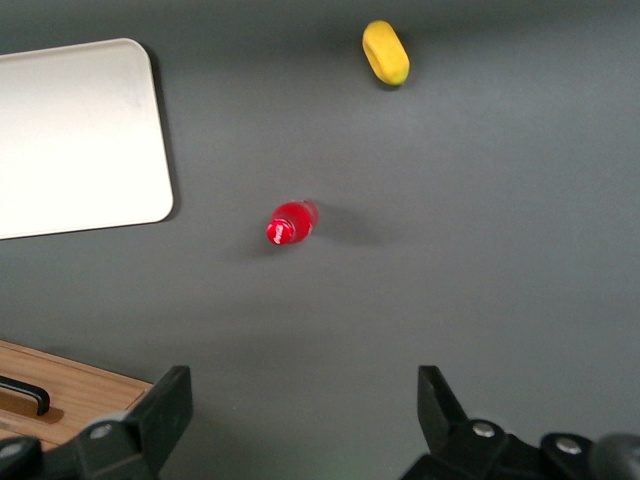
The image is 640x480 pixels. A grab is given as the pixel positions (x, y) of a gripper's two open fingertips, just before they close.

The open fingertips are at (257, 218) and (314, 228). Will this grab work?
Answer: Yes

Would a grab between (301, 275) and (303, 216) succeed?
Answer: No

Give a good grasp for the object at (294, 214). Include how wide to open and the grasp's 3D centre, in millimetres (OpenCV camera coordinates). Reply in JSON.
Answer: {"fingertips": [[271, 206], [307, 242]], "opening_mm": 60, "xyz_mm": [-41, -19, 456]}

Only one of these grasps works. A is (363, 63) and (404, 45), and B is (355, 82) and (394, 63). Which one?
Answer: A

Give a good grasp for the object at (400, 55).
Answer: [[364, 68], [404, 44]]

